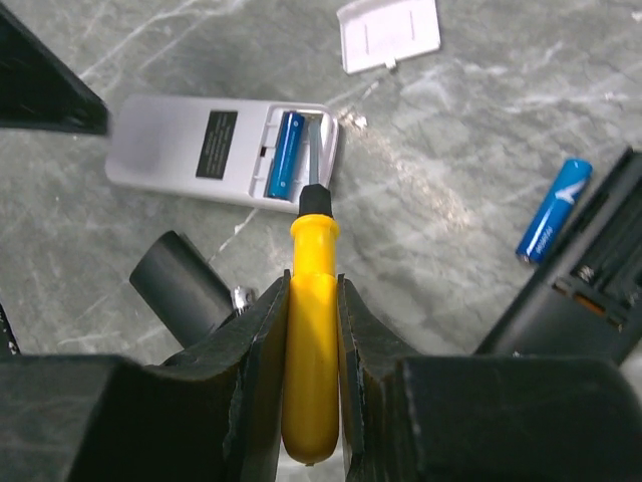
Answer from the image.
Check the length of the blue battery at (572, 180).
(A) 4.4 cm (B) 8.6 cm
A
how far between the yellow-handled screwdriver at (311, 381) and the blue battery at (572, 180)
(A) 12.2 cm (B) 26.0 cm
A
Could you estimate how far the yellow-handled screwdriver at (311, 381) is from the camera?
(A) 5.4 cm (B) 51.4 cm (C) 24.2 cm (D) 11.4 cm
D
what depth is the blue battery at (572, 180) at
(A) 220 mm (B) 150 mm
B
